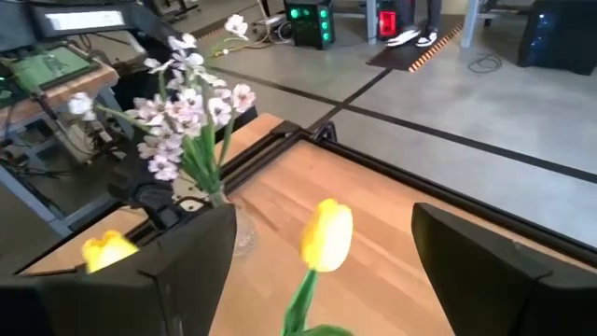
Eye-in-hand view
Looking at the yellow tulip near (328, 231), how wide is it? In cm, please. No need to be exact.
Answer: 3cm
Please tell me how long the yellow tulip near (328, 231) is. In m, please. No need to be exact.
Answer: My estimate is 0.04m.
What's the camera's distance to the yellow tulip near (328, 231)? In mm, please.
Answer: 196mm from the camera.
